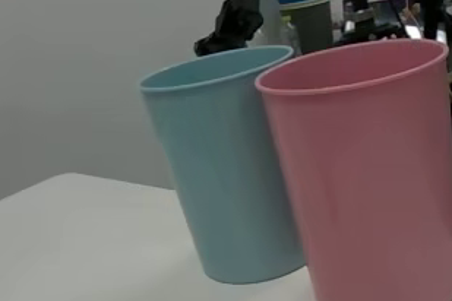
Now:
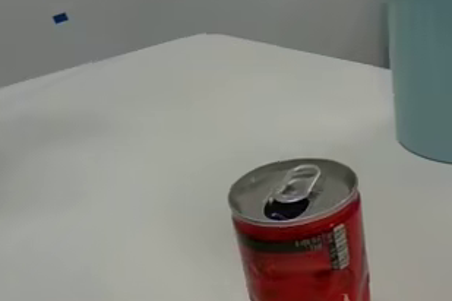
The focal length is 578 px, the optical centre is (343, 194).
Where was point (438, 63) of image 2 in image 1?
[207, 217]
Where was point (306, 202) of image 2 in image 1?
out of view
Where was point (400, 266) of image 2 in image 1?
out of view
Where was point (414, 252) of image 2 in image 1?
out of view
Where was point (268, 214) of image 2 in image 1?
out of view
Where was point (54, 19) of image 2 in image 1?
out of view
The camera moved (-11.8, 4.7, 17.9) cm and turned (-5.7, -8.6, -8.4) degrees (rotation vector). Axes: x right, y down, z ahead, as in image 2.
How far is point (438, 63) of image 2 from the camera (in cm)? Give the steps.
In image 1: (207, 217)
Lens distortion: small
With the camera's turn undone = (207, 217) rotated by (5.7, 8.6, 8.4) degrees = (298, 146)
Shift in x = 298 - 438 = -140 px
Pixels from centre = 298 - 343 = -45 px
Depth = (focal length · move right - pixels from centre · move ahead) / shift = (578 · (-11.8) - (-45) · 17.9) / (-140) = (-6820.4 - (-805.5)) / (-140) = -6014.9 / (-140) = 43.0 cm
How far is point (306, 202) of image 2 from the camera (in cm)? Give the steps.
In image 1: out of view, so can't triangulate
Estimated depth ≈ 22.4 cm
